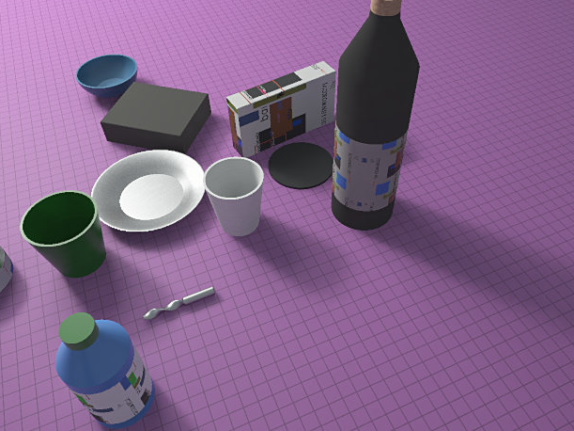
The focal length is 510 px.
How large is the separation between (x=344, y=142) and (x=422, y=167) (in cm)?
22.3

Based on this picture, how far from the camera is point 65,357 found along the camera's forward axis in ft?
1.498

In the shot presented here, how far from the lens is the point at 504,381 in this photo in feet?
1.823

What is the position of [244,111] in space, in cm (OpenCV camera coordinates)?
(-6.1, -15.1, 73.9)

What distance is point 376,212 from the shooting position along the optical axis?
675mm

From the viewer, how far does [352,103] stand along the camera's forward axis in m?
0.555

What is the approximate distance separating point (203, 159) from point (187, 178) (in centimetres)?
5.5

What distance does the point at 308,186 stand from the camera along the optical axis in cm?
75.3

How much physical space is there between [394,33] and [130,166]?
0.451 meters

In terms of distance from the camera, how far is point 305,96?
30.92 inches

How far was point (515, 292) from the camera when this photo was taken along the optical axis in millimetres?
629

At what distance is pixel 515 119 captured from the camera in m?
0.849

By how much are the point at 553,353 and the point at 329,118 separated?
478 millimetres

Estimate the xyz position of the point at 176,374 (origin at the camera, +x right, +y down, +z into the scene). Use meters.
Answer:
(-0.123, 0.176, 0.573)

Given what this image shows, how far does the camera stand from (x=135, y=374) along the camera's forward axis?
19.62 inches

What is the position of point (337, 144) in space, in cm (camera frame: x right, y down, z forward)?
(6.2, -8.7, 62.2)

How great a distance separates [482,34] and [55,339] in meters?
0.944
